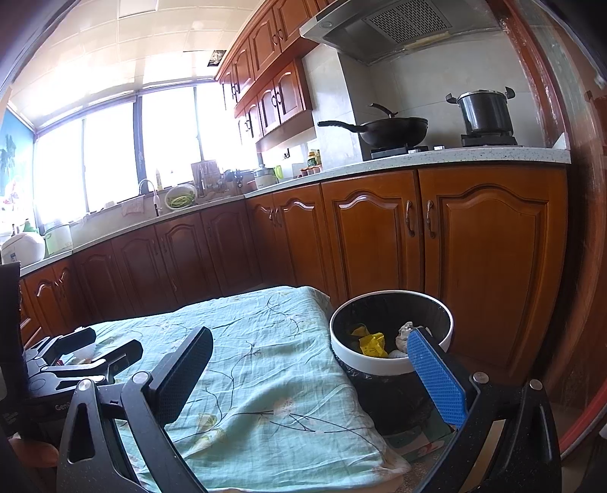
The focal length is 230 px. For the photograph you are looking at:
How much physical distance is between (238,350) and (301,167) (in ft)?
5.09

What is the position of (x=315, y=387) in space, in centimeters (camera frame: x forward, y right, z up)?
(27.2, 0.9, -16.5)

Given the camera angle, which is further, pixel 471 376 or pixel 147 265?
pixel 147 265

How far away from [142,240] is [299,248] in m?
1.09

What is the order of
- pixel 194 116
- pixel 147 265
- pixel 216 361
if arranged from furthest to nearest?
pixel 194 116 > pixel 147 265 > pixel 216 361

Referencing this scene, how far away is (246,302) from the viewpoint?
571 millimetres

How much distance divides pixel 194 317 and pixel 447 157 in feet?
2.50

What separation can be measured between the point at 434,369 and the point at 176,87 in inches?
113.38

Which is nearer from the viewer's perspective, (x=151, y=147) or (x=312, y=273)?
(x=312, y=273)

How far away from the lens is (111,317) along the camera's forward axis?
46.49 inches

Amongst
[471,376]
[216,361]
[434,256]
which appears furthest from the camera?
[434,256]

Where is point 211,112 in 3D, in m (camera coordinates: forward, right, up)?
(2.002, -1.053, 1.602)

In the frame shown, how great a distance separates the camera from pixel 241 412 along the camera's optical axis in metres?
0.23

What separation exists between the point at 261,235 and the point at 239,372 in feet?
4.49

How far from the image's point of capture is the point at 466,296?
580 mm

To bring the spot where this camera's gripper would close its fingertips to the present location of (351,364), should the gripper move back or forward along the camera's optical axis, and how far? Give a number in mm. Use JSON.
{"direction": "forward", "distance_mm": 163}

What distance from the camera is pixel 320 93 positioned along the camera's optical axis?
113.9 centimetres

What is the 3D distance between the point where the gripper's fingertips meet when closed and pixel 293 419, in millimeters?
181

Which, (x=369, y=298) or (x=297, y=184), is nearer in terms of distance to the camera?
(x=369, y=298)

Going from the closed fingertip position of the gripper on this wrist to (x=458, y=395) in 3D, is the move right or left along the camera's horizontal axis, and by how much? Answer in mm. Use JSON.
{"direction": "right", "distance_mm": 51}

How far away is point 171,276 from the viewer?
4.760ft

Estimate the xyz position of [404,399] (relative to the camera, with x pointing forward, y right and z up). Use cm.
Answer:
(27.2, 13.9, -20.0)

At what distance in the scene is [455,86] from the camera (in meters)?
0.72

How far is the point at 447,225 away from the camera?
577 millimetres

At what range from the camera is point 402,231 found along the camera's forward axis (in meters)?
0.71

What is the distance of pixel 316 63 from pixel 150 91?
6.093ft

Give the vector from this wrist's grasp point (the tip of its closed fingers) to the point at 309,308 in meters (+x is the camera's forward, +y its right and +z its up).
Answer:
(0.354, 0.002, -0.064)
